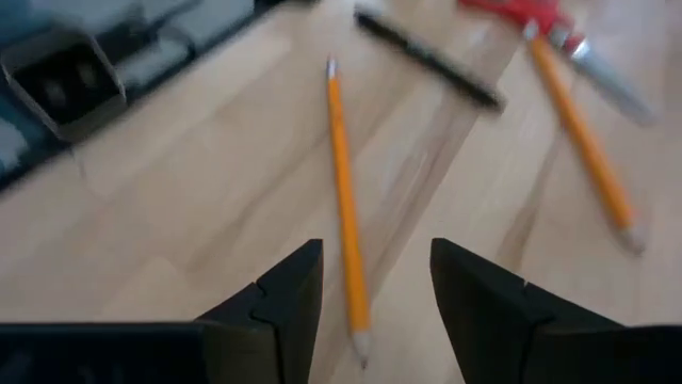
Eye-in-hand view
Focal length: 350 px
1. Give me the range from the camera to point (x=353, y=212). No need to be exact.
roughly 16 centimetres
2. Give me the range from the camera to point (x=306, y=281). No need to be exact.
roughly 8 centimetres
3. Give me the range from the camera to point (x=13, y=253). No need to be exact.
roughly 15 centimetres
4. Give me the range from the camera to point (x=407, y=165). No need to be exact.
roughly 19 centimetres
5. Give me the range from the camera to point (x=226, y=257). No need to be exact.
roughly 15 centimetres
6. Give me the range from the camera to point (x=198, y=35). No need to be exact.
roughly 26 centimetres
7. What distance separates point (x=21, y=308) from the camera? No need to be exact.
roughly 14 centimetres
